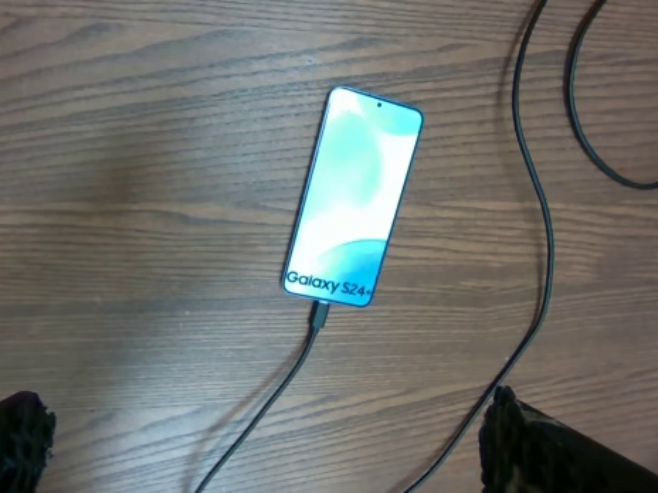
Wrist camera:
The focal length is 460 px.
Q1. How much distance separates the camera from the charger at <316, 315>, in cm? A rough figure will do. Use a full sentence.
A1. The charger at <316, 315> sits 37 centimeters from the camera.

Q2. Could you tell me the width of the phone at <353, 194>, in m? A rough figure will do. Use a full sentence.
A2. The physical width of the phone at <353, 194> comes out to 0.08 meters.

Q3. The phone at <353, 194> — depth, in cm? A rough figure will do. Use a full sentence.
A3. The estimated depth of the phone at <353, 194> from the camera is 35 centimeters.

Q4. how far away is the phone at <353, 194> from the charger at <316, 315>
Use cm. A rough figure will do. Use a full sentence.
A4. Going straight from the charger at <316, 315> to the phone at <353, 194> covers 10 centimeters.

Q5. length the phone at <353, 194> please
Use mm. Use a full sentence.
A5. The maximum extent of the phone at <353, 194> is roughly 158 millimeters.

